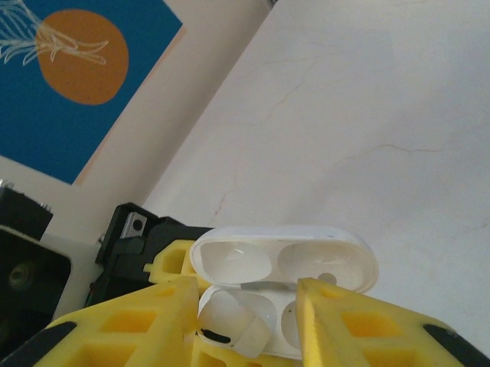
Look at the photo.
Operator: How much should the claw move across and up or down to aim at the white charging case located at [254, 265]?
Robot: Right: 0.2 cm and up: 0.4 cm.
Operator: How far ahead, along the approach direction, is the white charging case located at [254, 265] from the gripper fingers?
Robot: Approx. 0.7 cm.
